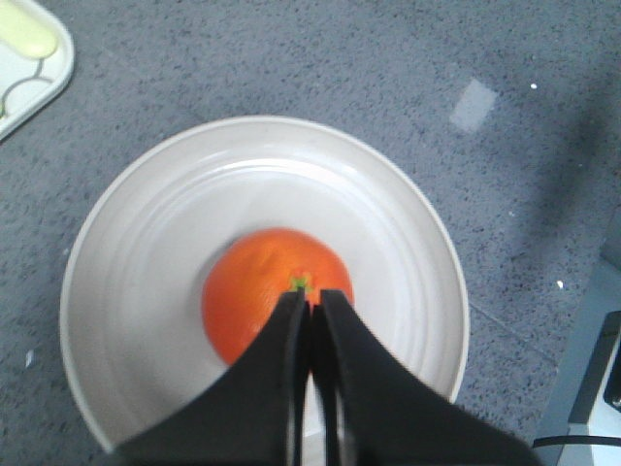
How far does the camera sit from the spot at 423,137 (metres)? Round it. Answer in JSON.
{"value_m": 0.32}
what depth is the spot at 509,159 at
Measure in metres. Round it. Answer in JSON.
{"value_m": 0.33}
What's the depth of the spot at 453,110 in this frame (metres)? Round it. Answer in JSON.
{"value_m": 0.33}
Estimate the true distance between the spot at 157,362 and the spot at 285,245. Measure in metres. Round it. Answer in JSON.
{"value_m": 0.09}
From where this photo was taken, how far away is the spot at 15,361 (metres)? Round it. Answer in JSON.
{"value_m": 0.22}
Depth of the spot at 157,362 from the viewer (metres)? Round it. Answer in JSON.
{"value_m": 0.24}
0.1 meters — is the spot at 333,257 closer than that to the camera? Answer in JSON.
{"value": false}
